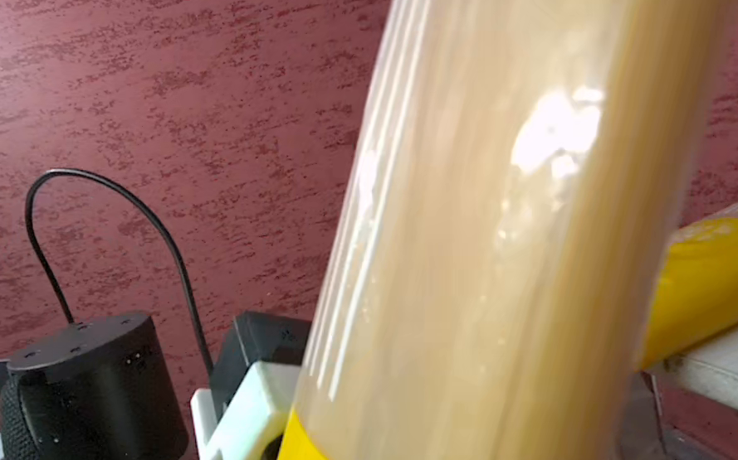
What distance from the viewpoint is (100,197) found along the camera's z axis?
654 mm

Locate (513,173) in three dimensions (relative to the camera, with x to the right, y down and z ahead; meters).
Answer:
(0.017, -0.006, 0.065)

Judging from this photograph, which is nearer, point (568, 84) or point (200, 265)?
point (568, 84)

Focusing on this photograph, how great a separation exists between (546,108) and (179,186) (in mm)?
660

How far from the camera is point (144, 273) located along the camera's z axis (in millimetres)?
673

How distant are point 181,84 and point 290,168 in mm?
156

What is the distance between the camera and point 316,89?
70.2cm

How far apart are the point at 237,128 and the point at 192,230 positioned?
129 millimetres

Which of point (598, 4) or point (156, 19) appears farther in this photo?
point (156, 19)

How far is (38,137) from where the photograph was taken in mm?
634

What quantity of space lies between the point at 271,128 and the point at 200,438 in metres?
0.558

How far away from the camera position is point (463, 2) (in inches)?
3.32

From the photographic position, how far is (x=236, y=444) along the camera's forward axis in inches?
6.02

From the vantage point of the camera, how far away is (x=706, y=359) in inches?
9.53

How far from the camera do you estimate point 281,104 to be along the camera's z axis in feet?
2.278

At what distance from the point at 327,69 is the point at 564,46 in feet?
2.191

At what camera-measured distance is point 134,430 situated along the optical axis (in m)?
0.224

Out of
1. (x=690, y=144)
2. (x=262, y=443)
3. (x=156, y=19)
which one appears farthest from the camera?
(x=156, y=19)

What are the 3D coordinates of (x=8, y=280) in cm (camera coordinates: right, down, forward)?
(-41.5, 5.5, 63.9)

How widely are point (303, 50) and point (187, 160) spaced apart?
18.9 centimetres

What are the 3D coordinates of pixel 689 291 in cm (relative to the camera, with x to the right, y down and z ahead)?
(14.7, 2.7, 25.8)

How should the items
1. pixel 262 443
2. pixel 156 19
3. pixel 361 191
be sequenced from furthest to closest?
pixel 156 19 > pixel 262 443 > pixel 361 191

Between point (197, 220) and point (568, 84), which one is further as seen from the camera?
point (197, 220)
